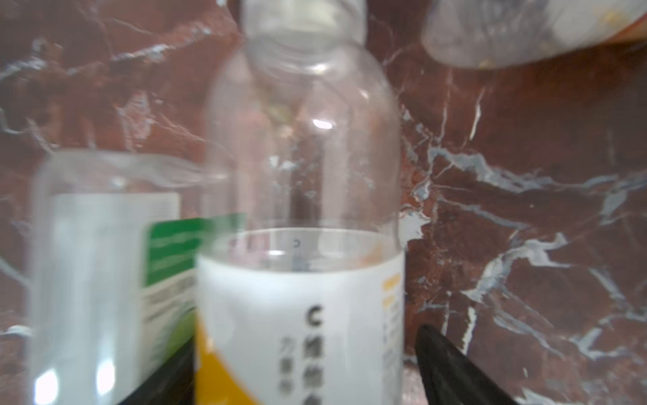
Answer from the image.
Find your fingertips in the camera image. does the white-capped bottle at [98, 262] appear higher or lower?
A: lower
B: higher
B
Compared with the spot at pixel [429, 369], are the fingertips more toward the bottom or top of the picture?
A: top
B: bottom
A
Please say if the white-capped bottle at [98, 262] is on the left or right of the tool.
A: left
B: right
A
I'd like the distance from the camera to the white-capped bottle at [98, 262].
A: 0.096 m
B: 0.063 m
B
